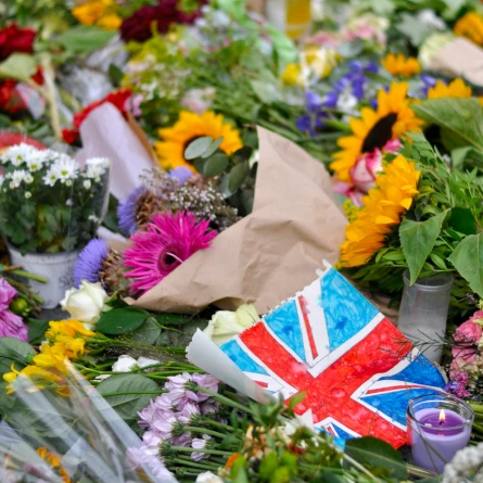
how wide would u say the glass votive holder near (437, 429) is
I need it in centimeters. Number only.
Answer:
6
Need the farther of the glass votive holder near (437, 429) and the brown paper wrapping near (262, 239) from the camera.
Answer:
brown paper wrapping
Camera-to-union jack flag drawing near (337, 361) range in centimeters? Number only.
Answer:
129
